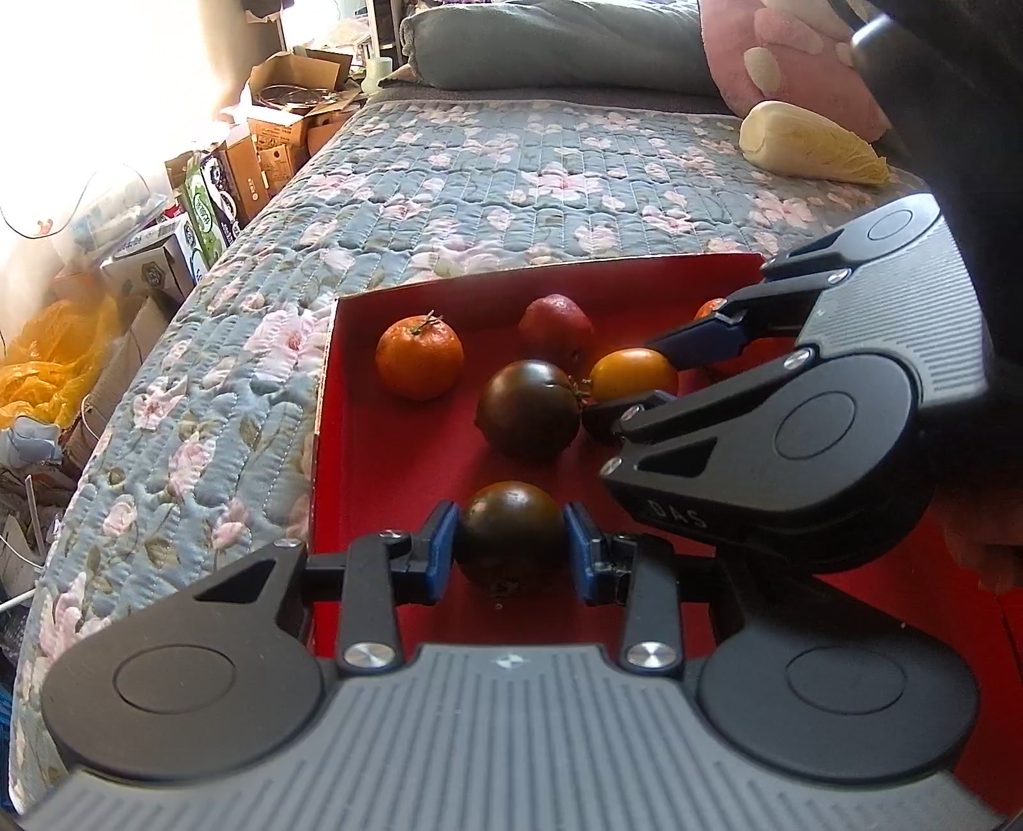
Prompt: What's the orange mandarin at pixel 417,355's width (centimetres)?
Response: 3.8 cm

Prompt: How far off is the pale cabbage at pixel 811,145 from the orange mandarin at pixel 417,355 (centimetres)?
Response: 46.4 cm

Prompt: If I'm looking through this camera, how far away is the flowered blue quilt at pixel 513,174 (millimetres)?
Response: 376 mm

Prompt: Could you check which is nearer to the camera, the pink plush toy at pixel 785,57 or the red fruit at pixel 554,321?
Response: The red fruit

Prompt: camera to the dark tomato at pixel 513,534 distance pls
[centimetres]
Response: 13.2 cm

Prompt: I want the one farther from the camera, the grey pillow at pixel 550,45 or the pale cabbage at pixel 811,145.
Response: The grey pillow

